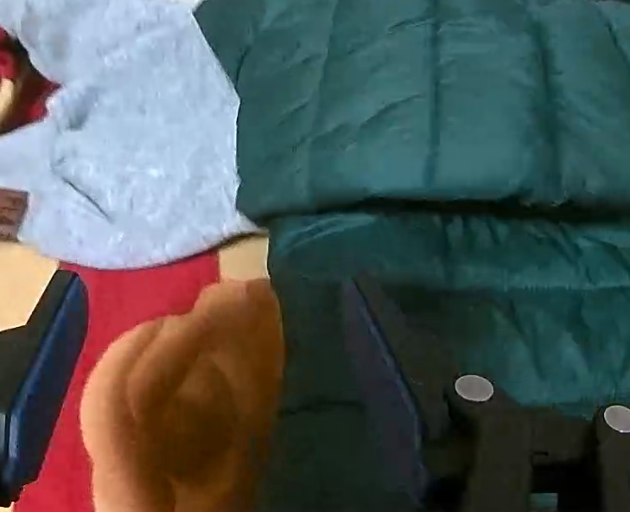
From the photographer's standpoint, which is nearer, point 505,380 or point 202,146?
point 505,380

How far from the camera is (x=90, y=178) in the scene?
27.6 centimetres

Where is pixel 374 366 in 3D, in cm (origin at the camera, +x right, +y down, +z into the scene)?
(1.2, 2.1, 9.9)

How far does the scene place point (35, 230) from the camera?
26.0cm

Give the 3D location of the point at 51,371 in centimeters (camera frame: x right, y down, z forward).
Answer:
(-4.6, 2.3, 8.7)

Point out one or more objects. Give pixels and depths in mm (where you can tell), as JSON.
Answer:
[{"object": "grey fleece garment", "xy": [124, 127], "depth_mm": 311}, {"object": "dark green quilted jacket", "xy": [547, 94]}]

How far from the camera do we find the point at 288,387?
163 millimetres

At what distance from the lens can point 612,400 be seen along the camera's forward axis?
168mm

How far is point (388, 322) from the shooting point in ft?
0.332

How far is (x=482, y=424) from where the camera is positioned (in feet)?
0.250

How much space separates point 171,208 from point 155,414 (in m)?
0.106

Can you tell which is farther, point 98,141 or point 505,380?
point 98,141

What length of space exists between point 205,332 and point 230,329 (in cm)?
1.1

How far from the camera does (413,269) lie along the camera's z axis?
0.192 m

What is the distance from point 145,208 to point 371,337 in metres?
0.198

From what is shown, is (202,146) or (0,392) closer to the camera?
(0,392)

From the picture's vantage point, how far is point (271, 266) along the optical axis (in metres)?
0.207

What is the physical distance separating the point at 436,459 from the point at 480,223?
15.0 cm
